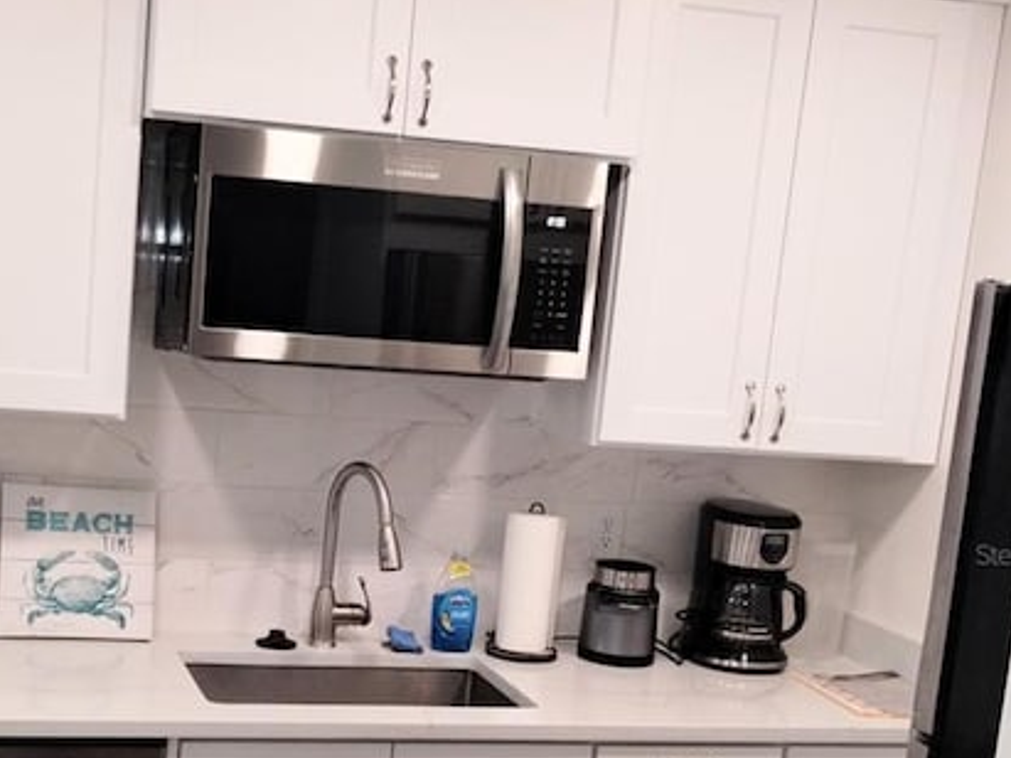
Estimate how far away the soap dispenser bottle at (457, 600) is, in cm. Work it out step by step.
Edges: (458, 557), (451, 654)
Physical size ≈ 20.6 cm
Apparent size = √((458 - 451)² + (654 - 557)²) = 97 px
Focal length ≈ 1600 px
Distance from the camera = focal length × physical size / apparent size = 1600 × 20.6 / 97 = 339.8 cm
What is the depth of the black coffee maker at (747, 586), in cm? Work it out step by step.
Edges: (739, 499), (739, 674)
Physical size ≈ 37.7 cm
Apparent size = 674 - 499 = 175 px
Distance from the camera = focal length × physical size / apparent size = 1600 × 37.7 / 175 = 344.7 cm
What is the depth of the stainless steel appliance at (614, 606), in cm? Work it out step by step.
Edges: (618, 557), (619, 668)
Physical size ≈ 23.5 cm
Apparent size = √((619 - 618)² + (668 - 557)²) = 111 px
Distance from the camera = focal length × physical size / apparent size = 1600 × 23.5 / 111 = 338.7 cm
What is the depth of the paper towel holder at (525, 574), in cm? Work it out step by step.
Edges: (533, 503), (521, 662)
Physical size ≈ 33.4 cm
Apparent size = √((533 - 521)² + (662 - 503)²) = 159 px
Distance from the camera = focal length × physical size / apparent size = 1600 × 33.4 / 159 = 336.1 cm
